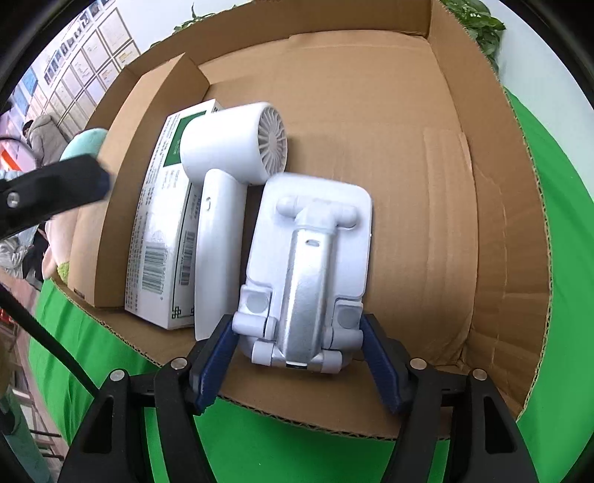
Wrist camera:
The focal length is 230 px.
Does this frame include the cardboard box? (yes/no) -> Yes.
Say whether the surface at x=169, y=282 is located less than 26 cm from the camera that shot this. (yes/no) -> Yes.
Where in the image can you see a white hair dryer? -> x=230, y=149
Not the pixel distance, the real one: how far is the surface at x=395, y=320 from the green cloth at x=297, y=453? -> The distance of the surface at x=395, y=320 from the green cloth at x=297, y=453 is about 11.2 cm.
